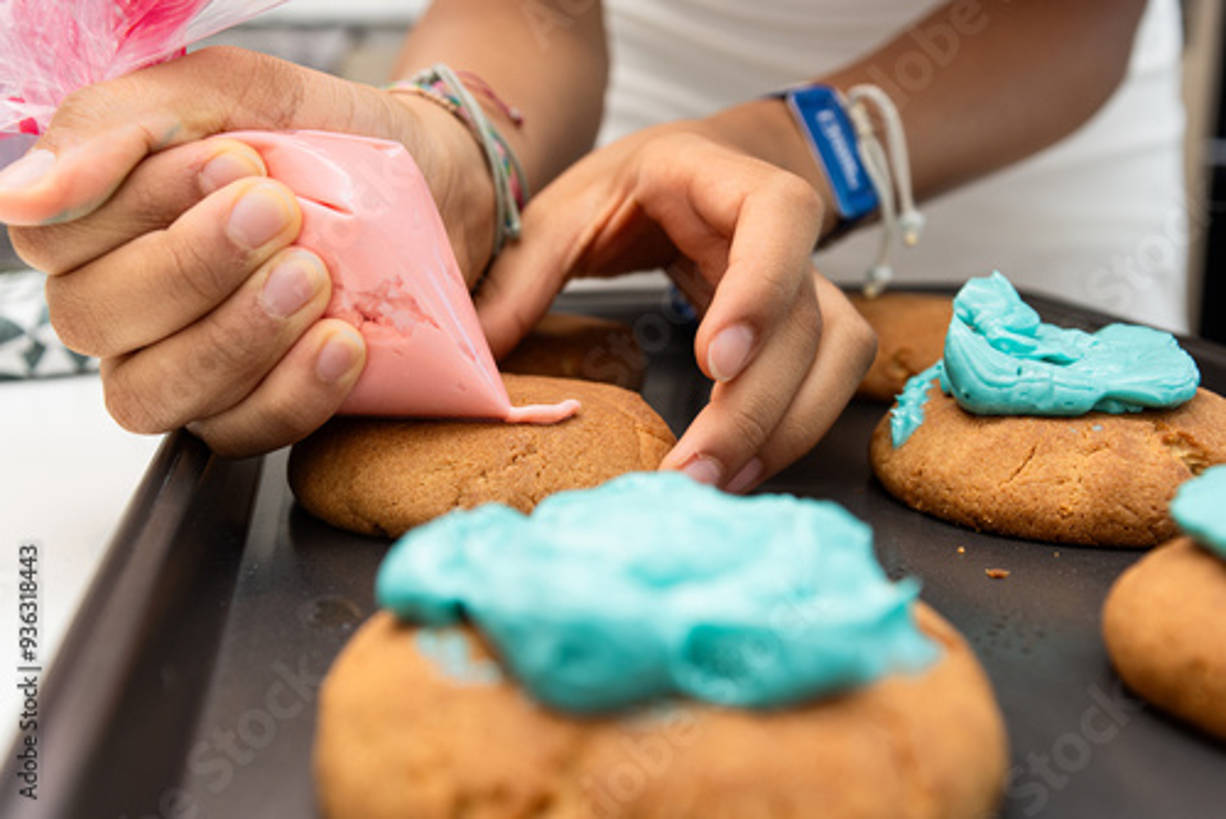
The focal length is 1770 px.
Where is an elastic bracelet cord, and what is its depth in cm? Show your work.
Pixel: (861, 165)
Edges: (830, 87), (891, 278)
Span in pixels = √((891 - 830)² + (278 - 87)²) = 201 px
Real span ≈ 4.9 cm
Depth = focal length · real span / span in pixels = 1770 · 4.9 / 201 = 43.1 cm
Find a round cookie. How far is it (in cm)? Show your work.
Pixel: (472, 459)
Edges: (290, 484), (663, 425)
Span in pixels = √((663 - 290)² + (484 - 425)²) = 378 px
Real span ≈ 7.3 cm
Depth = focal length · real span / span in pixels = 1770 · 7.3 / 378 = 34.2 cm
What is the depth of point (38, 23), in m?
0.308
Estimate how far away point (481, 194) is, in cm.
39.0
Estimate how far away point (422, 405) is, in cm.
34.3
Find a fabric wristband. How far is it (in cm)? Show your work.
Pixel: (834, 150)
Edges: (807, 87), (861, 217)
Span in pixels = √((861 - 807)² + (217 - 87)²) = 141 px
Real span ≈ 3.4 cm
Depth = focal length · real span / span in pixels = 1770 · 3.4 / 141 = 42.7 cm
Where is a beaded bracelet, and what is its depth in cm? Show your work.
Pixel: (484, 136)
Edges: (437, 64), (518, 236)
Span in pixels = √((518 - 437)² + (236 - 64)²) = 190 px
Real span ≈ 4.2 cm
Depth = focal length · real span / span in pixels = 1770 · 4.2 / 190 = 39.1 cm
